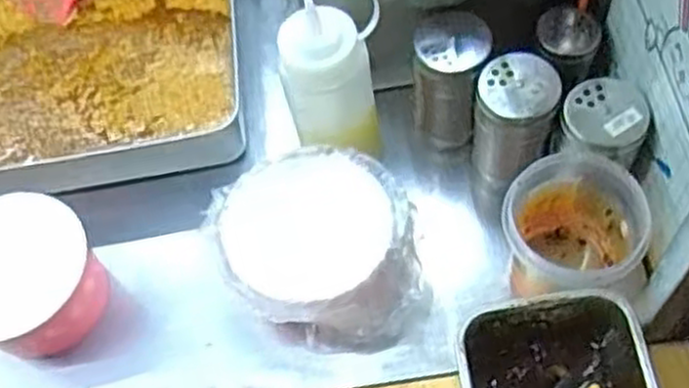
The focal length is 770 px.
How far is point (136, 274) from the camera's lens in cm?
65.6

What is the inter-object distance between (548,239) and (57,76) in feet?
1.548

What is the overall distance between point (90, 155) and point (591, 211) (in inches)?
15.93

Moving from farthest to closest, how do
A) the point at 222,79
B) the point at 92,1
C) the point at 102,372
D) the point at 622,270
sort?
the point at 92,1
the point at 222,79
the point at 102,372
the point at 622,270

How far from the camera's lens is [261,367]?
59.6 centimetres

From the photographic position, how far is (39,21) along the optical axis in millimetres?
783

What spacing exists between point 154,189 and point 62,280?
14.4cm

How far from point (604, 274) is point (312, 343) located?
0.747ft

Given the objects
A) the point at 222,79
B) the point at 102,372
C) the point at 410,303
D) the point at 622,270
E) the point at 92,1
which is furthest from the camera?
the point at 92,1

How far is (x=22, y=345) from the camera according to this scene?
592 mm

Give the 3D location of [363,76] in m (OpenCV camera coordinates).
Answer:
(0.015, -0.087, 0.580)

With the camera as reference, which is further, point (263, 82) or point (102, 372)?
point (263, 82)

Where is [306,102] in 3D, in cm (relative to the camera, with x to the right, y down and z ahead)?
(-2.6, -6.5, 55.9)

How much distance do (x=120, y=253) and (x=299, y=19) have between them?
0.839 ft

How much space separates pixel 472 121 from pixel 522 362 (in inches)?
7.72

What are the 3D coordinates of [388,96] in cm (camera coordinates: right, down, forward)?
(4.1, -9.0, 71.4)

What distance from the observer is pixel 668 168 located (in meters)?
0.540

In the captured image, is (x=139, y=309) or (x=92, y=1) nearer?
(x=139, y=309)

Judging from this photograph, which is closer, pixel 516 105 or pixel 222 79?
pixel 516 105

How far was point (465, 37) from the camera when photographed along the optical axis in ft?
2.008

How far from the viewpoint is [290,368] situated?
1.949ft

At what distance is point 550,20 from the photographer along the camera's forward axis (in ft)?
2.009

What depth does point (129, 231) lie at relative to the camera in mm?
665
